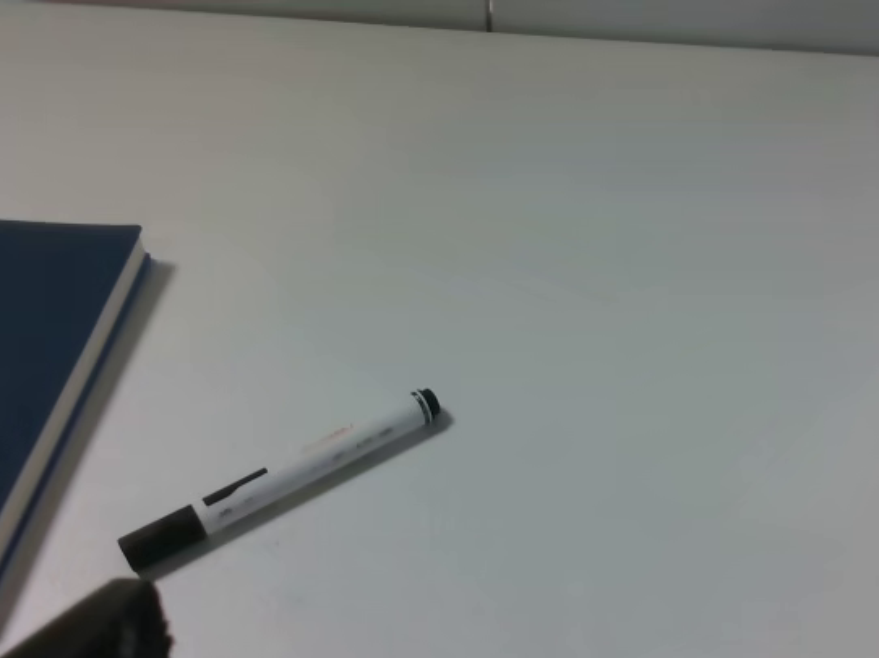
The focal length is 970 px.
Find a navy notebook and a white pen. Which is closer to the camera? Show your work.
Navy notebook: pixel (64, 276), depth ≈ 47.6 cm
White pen: pixel (190, 525), depth ≈ 40.0 cm
Comparison: 40.0 < 47.6
Answer: white pen
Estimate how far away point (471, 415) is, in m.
0.447
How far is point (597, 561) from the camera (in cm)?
39.7
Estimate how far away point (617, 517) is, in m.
0.410
